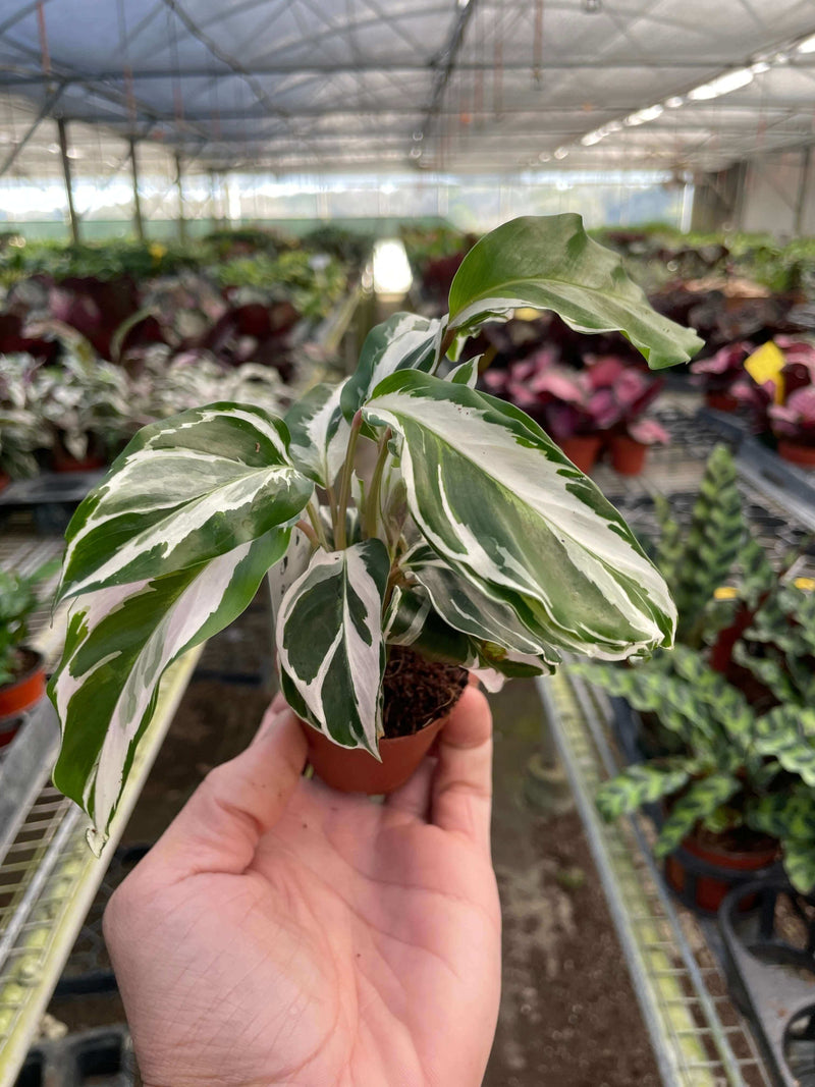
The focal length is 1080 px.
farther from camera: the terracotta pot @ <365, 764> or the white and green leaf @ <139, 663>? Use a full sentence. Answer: Comparing the white and green leaf @ <139, 663> and the terracotta pot @ <365, 764>, the more distant object is the terracotta pot.
